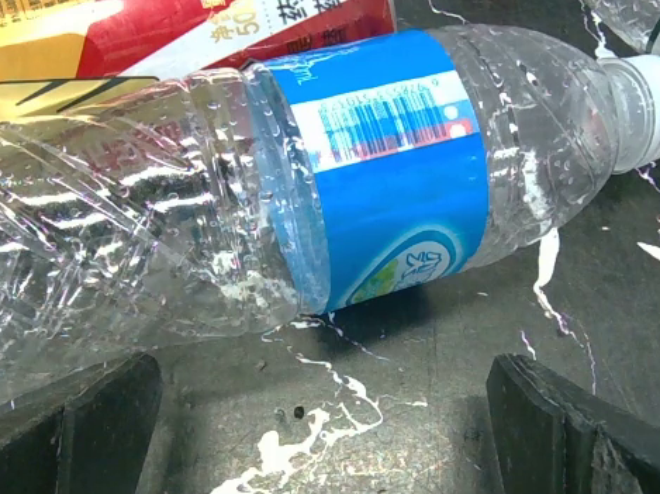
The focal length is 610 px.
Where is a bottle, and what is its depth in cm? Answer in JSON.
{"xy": [0, 254], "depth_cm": 11.4}
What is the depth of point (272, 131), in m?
0.13
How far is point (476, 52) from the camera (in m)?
0.14
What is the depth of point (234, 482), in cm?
16.3
